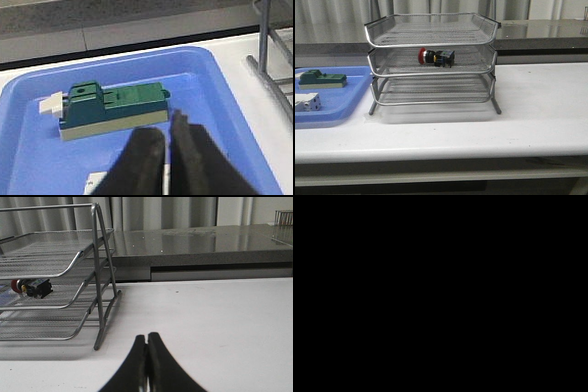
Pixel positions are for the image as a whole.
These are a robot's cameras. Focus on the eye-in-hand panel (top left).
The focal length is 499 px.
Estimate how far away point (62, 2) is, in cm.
69.2
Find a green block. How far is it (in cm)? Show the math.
Position in the image: (113, 108)
Opposite edges: (110, 87), (117, 129)
Size in the image = sqrt((117 - 110)^2 + (129 - 87)^2) = 43 px
Physical size: about 5.1 cm
Distance = focal length * physical size / size in the image = 499 * 5.1 / 43 = 59.2 cm
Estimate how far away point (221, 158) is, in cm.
9.9
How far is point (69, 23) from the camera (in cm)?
71.0
